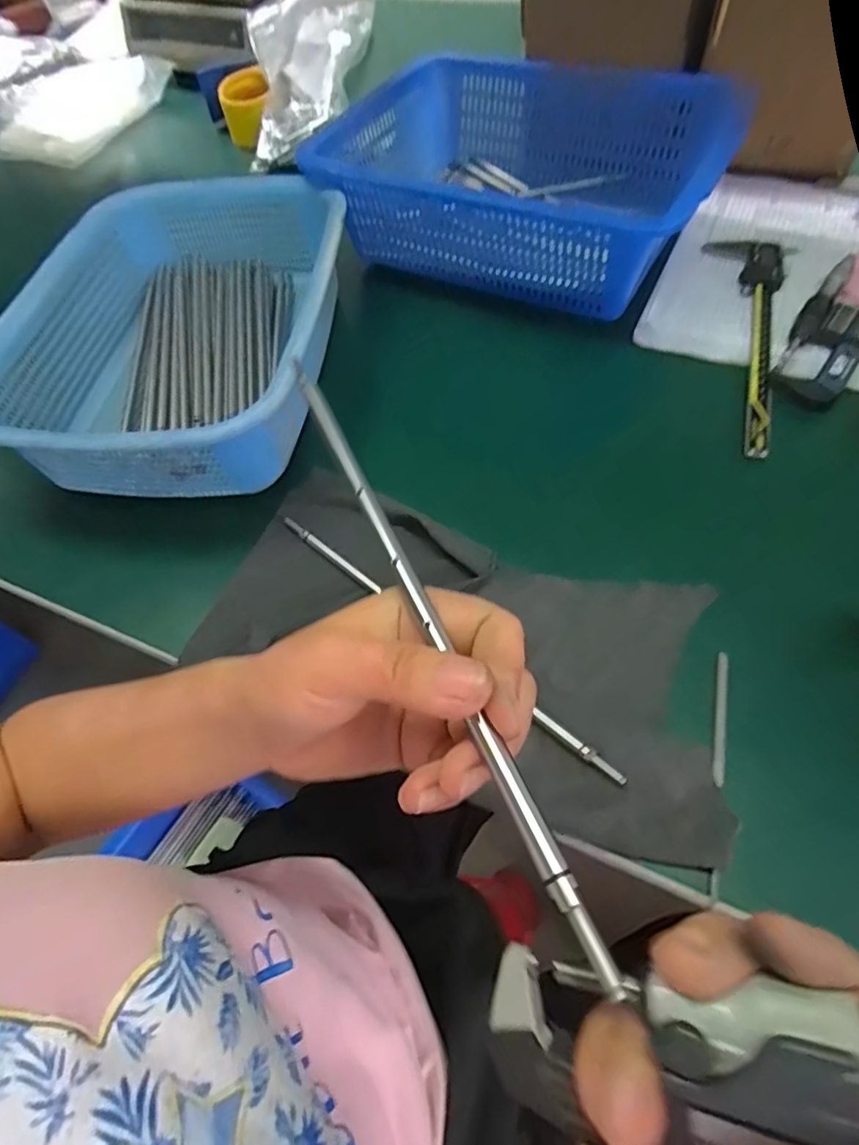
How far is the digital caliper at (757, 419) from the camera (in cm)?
47.6
